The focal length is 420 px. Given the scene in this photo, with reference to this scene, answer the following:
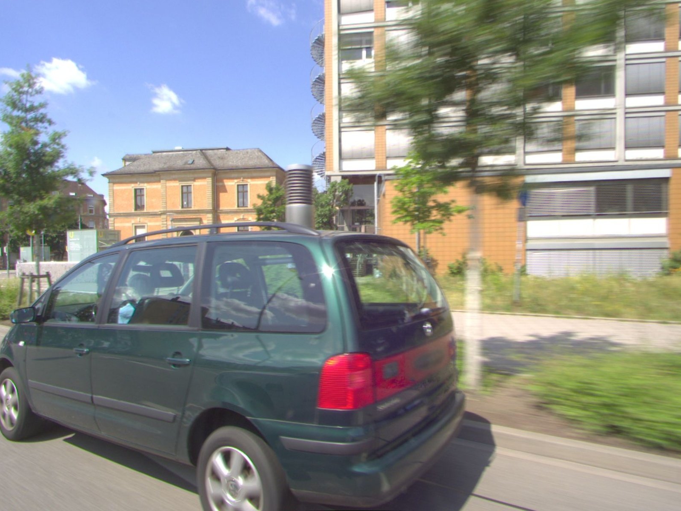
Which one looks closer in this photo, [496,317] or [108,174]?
[496,317]

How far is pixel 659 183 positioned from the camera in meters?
17.7

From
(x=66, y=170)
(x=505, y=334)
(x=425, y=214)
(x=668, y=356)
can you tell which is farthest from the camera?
(x=425, y=214)

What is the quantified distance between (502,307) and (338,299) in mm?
7961

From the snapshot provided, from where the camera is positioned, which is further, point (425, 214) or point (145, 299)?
point (425, 214)

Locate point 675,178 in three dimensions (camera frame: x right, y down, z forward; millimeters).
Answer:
(14139, -3127, 17289)

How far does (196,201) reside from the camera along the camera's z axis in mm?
46497

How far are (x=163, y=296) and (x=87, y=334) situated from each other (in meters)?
0.59

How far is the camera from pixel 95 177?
11121 mm

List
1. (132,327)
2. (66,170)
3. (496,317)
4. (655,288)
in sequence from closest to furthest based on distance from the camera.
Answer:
(132,327), (496,317), (66,170), (655,288)

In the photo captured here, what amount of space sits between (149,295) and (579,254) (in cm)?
1945

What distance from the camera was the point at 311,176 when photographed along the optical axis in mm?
13871

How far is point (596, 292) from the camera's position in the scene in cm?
1061

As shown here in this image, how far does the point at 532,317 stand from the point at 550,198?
11377 millimetres

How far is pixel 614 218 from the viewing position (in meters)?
18.0

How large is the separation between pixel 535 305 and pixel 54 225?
12.5m

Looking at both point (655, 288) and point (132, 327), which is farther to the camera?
point (655, 288)

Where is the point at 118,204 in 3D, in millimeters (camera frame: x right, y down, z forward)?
(-25493, -5596, 48896)

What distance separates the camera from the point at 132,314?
279cm

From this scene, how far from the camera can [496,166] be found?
4.50 metres

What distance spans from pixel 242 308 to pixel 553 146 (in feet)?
12.7

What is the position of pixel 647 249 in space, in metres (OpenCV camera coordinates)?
(13.24, -0.23, 17.65)

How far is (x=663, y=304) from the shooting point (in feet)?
29.8
